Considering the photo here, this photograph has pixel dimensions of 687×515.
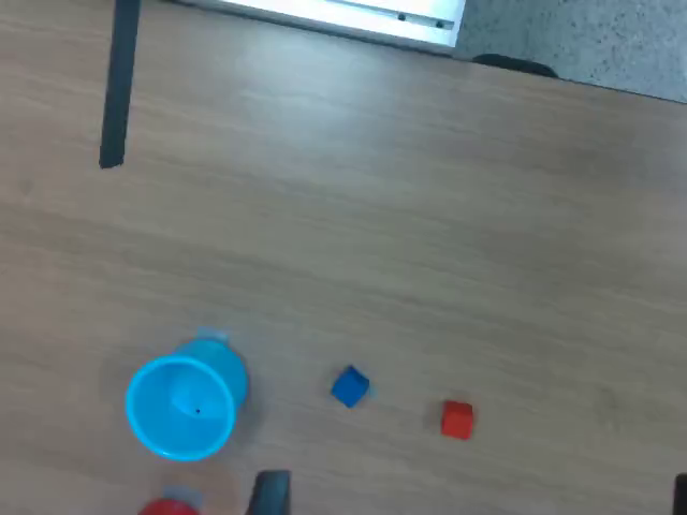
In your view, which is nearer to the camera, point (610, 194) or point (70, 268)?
point (610, 194)

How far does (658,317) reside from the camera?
1.923 feet

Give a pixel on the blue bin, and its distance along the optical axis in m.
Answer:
(185, 399), 0.653 m

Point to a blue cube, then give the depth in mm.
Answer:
(349, 386), 610 mm

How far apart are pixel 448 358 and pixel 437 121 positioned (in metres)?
0.22

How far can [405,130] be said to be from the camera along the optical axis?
580 mm

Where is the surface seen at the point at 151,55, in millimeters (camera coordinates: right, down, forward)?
(-171, -184, 595)

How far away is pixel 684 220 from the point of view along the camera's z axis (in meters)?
0.57

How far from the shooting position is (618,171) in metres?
0.56

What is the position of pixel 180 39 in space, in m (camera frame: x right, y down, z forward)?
(-0.144, -0.196, 0.589)

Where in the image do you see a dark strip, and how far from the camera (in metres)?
[118,86], 0.605 metres

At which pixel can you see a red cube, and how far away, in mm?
[458, 420], 602 mm

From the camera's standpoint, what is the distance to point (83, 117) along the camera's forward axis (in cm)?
61.5

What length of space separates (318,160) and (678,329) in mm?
354

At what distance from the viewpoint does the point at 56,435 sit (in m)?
0.69

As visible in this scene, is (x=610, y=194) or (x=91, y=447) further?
(x=91, y=447)

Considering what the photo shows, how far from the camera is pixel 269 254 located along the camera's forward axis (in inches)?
24.38

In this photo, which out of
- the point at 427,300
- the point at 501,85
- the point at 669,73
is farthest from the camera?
the point at 669,73

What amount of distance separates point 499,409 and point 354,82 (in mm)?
331

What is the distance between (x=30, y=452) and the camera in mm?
697

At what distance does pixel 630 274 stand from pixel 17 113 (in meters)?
0.58
